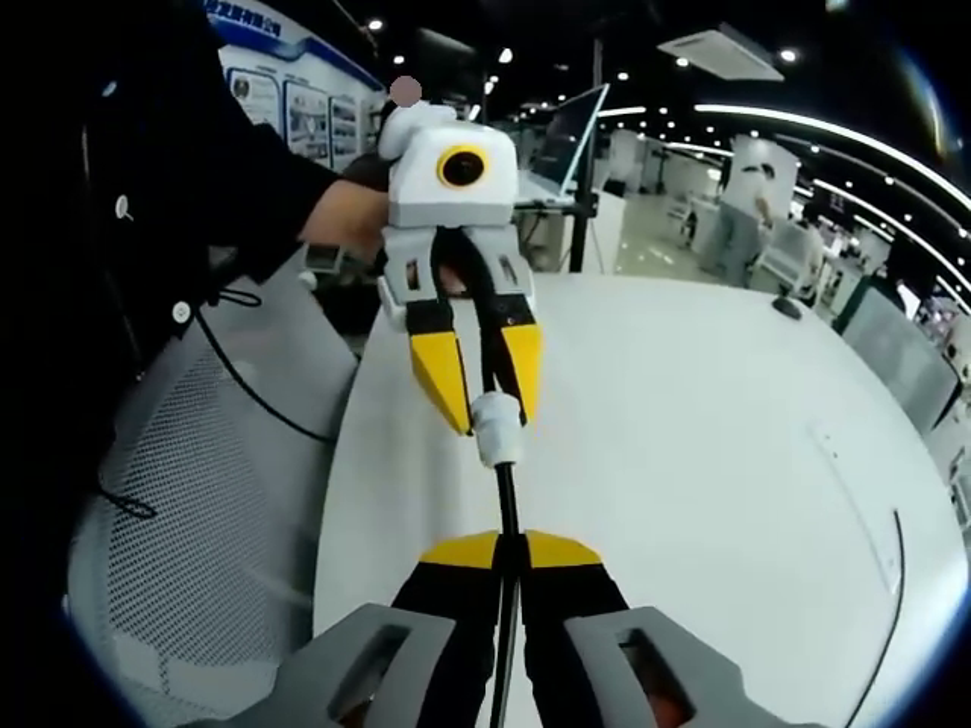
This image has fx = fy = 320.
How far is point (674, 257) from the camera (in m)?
3.235
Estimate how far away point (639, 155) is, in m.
4.081
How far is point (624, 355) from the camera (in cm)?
38.9
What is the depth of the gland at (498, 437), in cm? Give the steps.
Physical size ≈ 3.0 cm
Endpoints: (490, 391), (503, 463)
Size in pixels = sqrt((503 - 490)^2 + (463 - 391)^2) = 73 px
Distance from the camera = focal length * physical size / size in pixels = 320 * 3.0 / 73 = 13.2 cm
